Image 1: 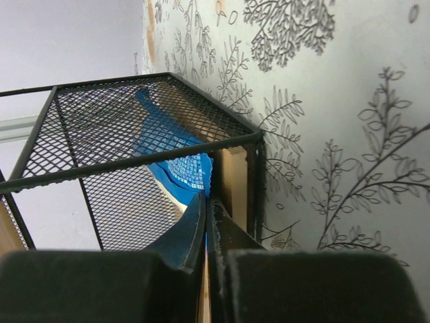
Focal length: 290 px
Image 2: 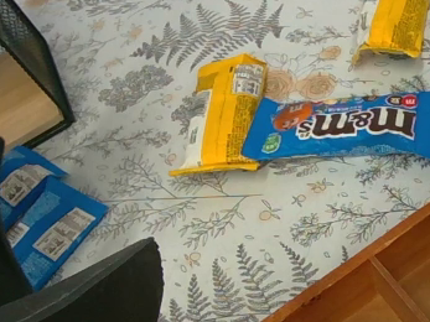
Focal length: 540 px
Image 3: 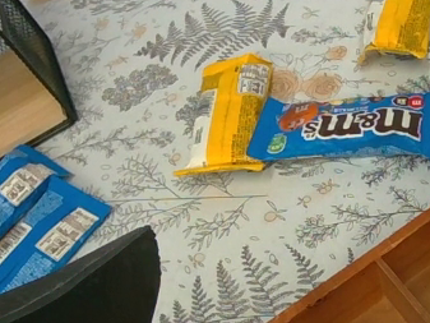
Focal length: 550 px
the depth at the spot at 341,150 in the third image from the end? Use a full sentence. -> The spot at 341,150 in the third image from the end has a depth from the camera of 8.3 cm.
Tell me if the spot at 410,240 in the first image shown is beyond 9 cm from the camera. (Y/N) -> N.
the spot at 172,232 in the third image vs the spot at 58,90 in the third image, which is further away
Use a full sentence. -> Comparing how far the spot at 172,232 in the third image and the spot at 58,90 in the third image are from the camera, the farther is the spot at 58,90 in the third image.
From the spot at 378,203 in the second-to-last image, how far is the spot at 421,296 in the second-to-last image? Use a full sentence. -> Measured in 3D, the distance from the spot at 378,203 in the second-to-last image to the spot at 421,296 in the second-to-last image is 7.4 cm.
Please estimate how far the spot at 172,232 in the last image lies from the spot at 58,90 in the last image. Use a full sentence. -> The distance of the spot at 172,232 in the last image from the spot at 58,90 in the last image is about 20.4 cm.
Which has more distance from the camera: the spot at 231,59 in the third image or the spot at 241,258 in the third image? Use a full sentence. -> Comparing how far the spot at 241,258 in the third image and the spot at 231,59 in the third image are from the camera, the farther is the spot at 231,59 in the third image.
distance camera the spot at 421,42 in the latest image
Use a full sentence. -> Relative to the camera, the spot at 421,42 in the latest image sits at a depth of 40.8 cm.
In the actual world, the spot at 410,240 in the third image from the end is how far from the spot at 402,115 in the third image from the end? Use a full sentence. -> The Euclidean distance from the spot at 410,240 in the third image from the end to the spot at 402,115 in the third image from the end measures 2.9 cm.
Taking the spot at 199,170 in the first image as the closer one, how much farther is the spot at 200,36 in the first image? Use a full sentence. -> From the camera, the spot at 200,36 in the first image is more distant than the spot at 199,170 in the first image by 2.9 cm.
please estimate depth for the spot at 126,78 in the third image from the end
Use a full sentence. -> The spot at 126,78 in the third image from the end has a depth from the camera of 23.5 cm.
